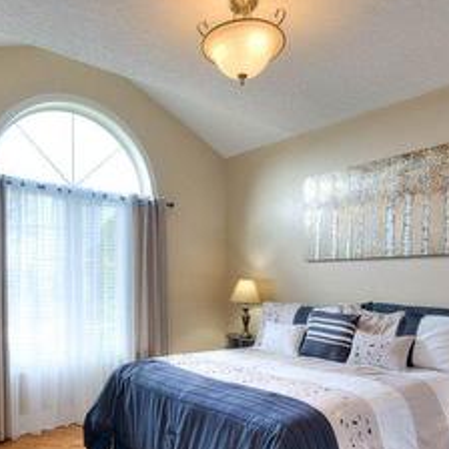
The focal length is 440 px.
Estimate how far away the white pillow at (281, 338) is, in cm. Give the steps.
Edge pixels: (259, 333), (302, 341)
Actual span ≈ 33.0 cm
Apparent span = √((302 − 259)² + (341 − 333)²) = 44 px
Distance from the camera = focal length × actual span ÷ apparent span = 440 × 33.0 ÷ 44 = 330.0 cm
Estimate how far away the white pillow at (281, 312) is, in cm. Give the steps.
Edge pixels: (262, 305), (301, 307)
Actual span ≈ 32.6 cm
Apparent span = √((301 − 262)² + (307 − 305)²) = 39 px
Distance from the camera = focal length × actual span ÷ apparent span = 440 × 32.6 ÷ 39 = 367.8 cm
